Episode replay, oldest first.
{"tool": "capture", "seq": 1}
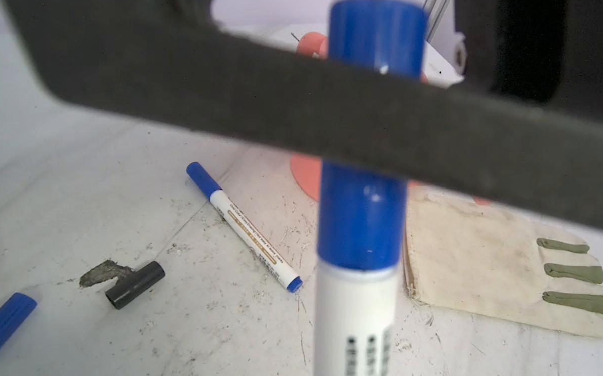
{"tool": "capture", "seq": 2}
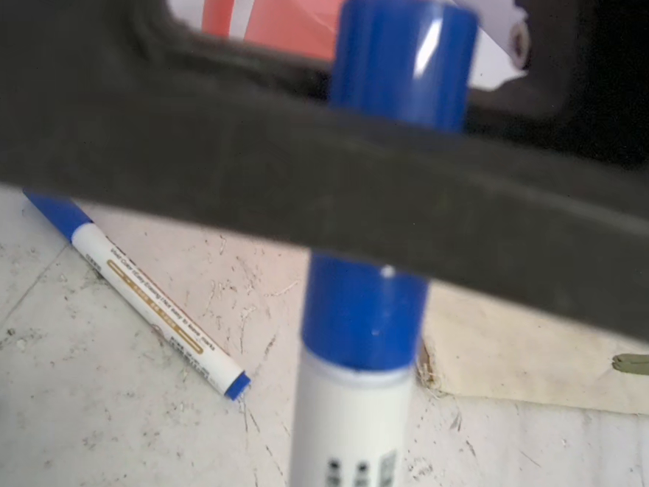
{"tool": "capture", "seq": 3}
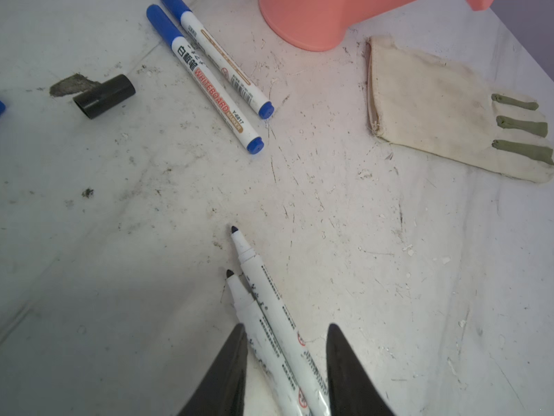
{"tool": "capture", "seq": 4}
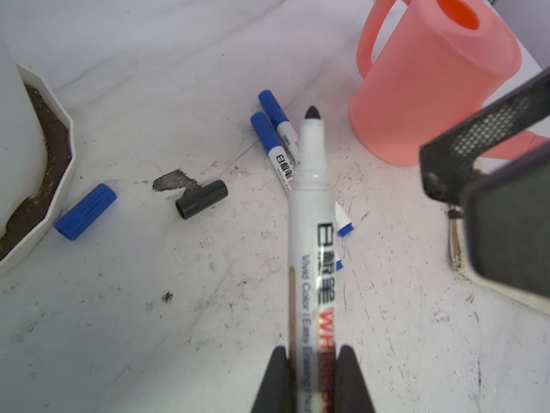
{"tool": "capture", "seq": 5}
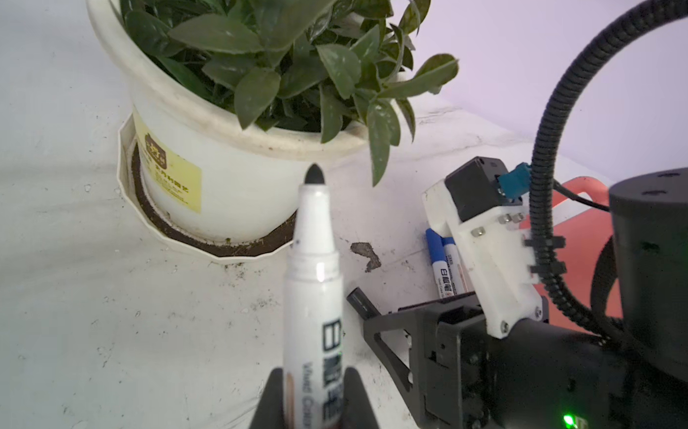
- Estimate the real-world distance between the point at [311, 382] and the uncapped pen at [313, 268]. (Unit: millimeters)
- 22 millimetres
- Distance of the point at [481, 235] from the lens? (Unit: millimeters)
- 202 millimetres
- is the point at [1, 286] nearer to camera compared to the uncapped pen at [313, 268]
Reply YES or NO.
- NO
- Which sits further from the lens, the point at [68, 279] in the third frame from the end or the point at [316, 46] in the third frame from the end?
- the point at [316, 46] in the third frame from the end
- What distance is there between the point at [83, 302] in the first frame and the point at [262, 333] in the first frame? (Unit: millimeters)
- 116 millimetres
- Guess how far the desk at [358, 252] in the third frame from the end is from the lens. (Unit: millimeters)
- 179 millimetres
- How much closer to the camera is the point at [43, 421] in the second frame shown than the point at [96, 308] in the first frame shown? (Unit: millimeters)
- 43 millimetres
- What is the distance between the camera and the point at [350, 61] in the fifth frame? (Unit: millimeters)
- 112 millimetres
